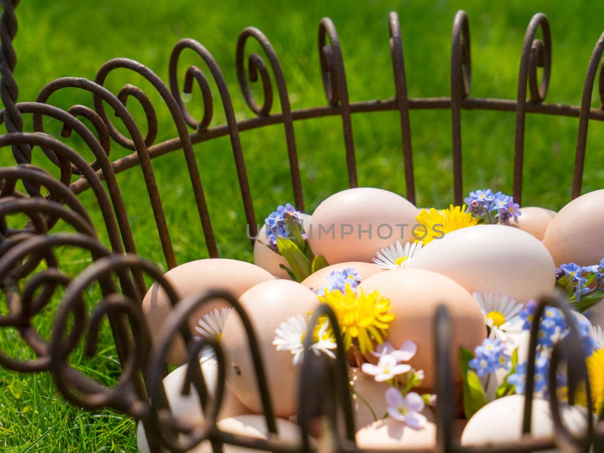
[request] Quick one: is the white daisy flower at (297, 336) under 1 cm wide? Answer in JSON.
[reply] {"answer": false}
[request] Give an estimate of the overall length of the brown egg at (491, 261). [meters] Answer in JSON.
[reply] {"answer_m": 0.056}
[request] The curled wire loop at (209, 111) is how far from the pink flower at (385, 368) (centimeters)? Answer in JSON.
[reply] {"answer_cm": 20.4}
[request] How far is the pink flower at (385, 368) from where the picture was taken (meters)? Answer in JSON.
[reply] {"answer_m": 0.335}
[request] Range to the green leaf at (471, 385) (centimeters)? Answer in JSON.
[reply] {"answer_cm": 34.1}
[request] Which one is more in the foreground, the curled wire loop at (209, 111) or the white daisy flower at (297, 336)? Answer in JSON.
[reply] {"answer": "white daisy flower"}
